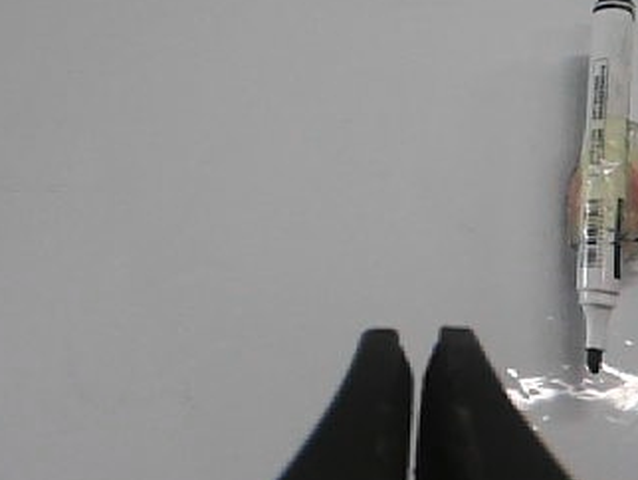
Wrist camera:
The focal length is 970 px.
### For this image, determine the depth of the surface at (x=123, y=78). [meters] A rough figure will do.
Estimated at 0.38 m.

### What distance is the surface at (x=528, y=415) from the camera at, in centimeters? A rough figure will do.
It's 34 cm away.

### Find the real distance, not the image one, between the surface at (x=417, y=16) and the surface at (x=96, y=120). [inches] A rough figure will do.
My estimate is 5 in.

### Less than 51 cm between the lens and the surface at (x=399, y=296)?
yes

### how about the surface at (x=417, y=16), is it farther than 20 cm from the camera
yes

